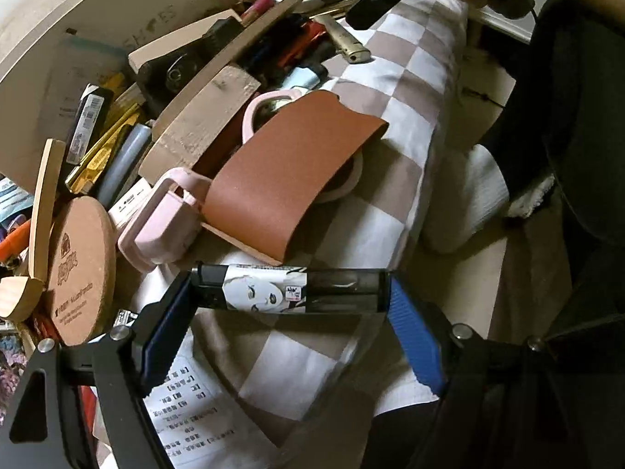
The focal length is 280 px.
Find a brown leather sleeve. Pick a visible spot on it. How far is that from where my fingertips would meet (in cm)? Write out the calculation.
Where the fingertips would meet: pixel (287, 273), depth ≈ 13.1 cm
Brown leather sleeve: pixel (295, 170), depth ≈ 12.3 cm
Ahead = object depth - fingertip depth = 12.3 - 13.1 = -0.8 cm
Right of the fingertips ≈ 0.3 cm
Down from the fingertips ≈ -4.8 cm
Distance = √(ahead² + right² + down²) = √((-0.8)² + 0.3² + (-4.8)²) = 4.9 cm
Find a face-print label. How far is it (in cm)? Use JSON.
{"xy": [286, 291], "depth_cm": 10.5}
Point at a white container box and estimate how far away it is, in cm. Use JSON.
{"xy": [107, 22], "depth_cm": 16.2}
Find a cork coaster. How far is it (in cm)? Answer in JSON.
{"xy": [78, 276], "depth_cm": 12.4}
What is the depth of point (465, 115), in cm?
41.2
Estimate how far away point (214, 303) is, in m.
0.108
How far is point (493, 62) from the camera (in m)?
0.461
